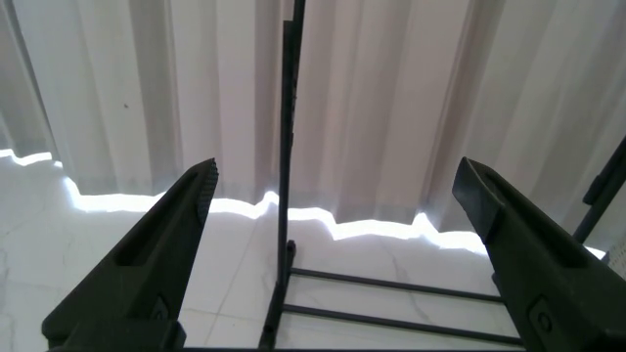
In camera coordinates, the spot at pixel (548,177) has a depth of 46 inches.
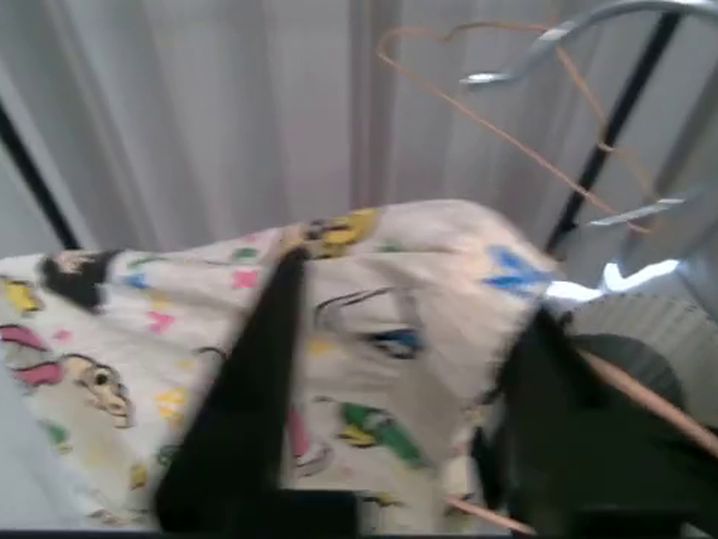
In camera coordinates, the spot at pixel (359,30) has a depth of 36 inches.
